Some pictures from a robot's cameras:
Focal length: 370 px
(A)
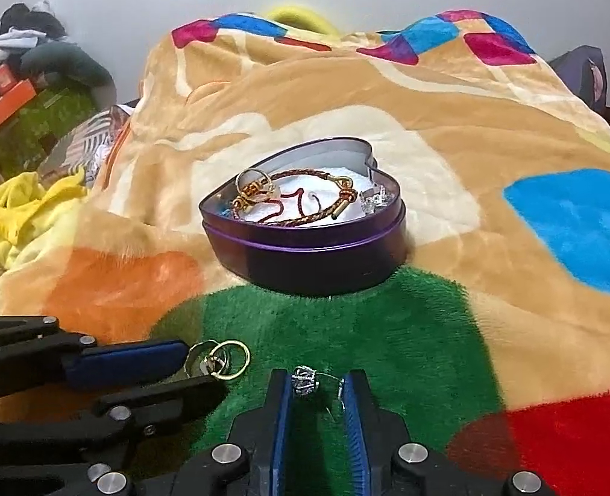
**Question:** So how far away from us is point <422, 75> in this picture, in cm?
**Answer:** ~31.1 cm

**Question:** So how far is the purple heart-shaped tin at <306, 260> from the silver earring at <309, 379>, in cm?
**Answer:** ~4.8 cm

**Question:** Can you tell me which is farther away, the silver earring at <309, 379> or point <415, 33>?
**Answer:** point <415, 33>

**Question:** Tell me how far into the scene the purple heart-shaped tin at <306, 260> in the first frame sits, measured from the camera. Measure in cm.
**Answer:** ~15.3 cm

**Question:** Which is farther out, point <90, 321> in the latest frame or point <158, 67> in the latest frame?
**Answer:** point <158, 67> in the latest frame

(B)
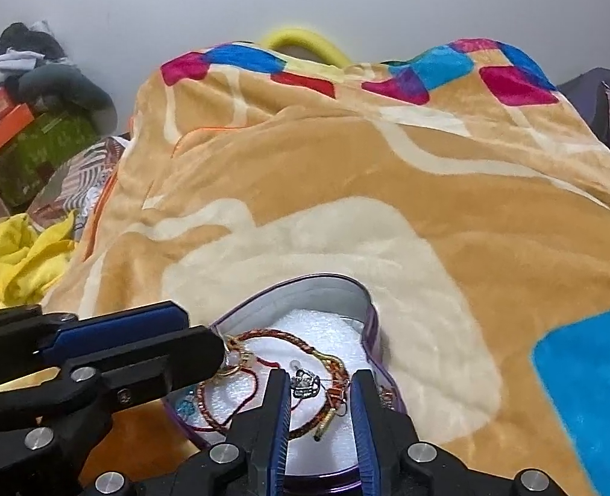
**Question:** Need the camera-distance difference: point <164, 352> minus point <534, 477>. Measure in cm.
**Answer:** ~4.7 cm

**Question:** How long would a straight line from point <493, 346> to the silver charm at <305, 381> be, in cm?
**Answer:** ~8.6 cm

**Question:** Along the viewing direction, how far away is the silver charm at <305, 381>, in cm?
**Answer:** ~14.0 cm

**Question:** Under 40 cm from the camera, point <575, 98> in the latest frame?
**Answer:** nope

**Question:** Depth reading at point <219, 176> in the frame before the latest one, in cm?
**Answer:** ~26.6 cm

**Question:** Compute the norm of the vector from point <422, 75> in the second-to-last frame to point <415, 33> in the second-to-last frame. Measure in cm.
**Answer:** ~42.5 cm

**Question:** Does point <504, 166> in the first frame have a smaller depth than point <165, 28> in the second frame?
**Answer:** yep

